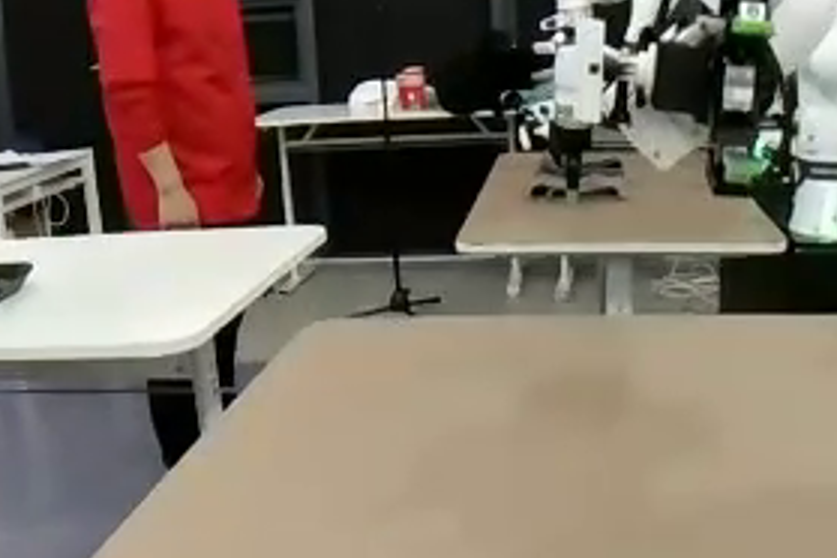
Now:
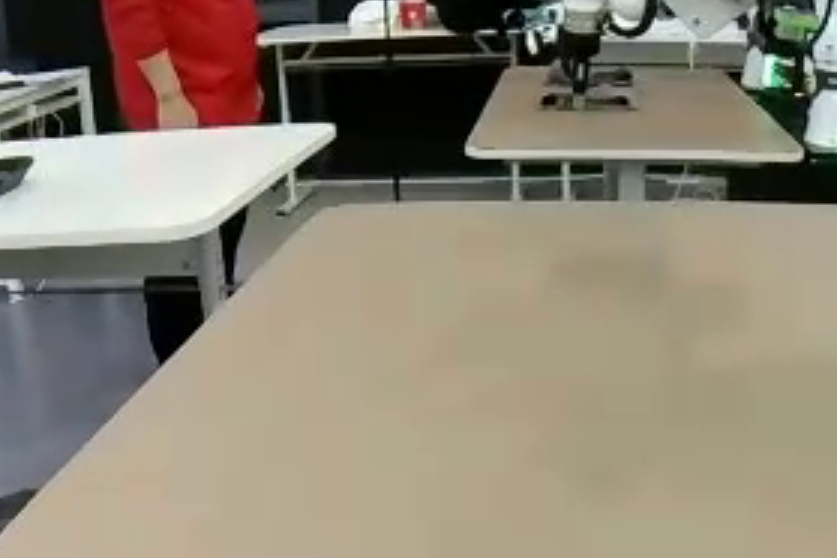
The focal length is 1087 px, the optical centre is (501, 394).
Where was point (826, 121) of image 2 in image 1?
[810, 209]
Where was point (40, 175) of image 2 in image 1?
[39, 281]
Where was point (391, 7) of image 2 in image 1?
[390, 88]
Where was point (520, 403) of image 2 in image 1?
[479, 539]
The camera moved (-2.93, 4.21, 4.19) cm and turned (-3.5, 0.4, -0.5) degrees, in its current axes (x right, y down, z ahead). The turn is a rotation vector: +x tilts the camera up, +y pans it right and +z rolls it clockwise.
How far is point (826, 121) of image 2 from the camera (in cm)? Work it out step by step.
Same point in image 1: (810, 209)
Lens distortion: too large to triangulate
Depth ≈ 189.9 cm
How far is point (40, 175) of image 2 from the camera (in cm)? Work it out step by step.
Same point in image 1: (39, 281)
Lens distortion: too large to triangulate
Depth ≈ 131.0 cm
